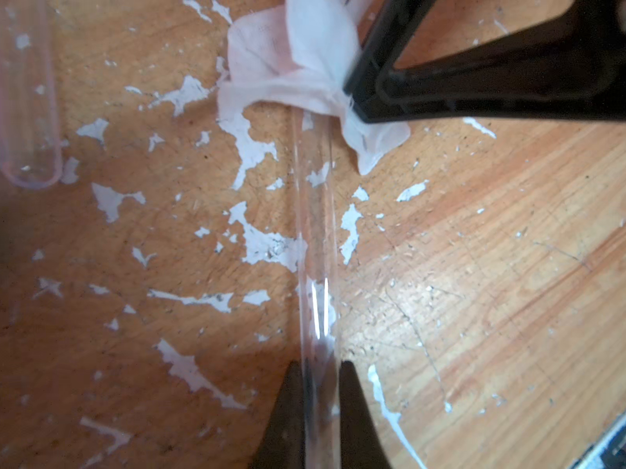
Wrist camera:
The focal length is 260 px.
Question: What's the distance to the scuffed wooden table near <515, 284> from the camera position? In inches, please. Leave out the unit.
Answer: 4.6

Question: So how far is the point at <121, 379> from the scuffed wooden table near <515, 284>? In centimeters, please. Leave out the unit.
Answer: 16.1

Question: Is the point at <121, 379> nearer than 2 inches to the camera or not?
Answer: nope

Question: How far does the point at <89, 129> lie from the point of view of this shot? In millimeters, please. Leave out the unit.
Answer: 94

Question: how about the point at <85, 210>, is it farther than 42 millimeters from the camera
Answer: yep

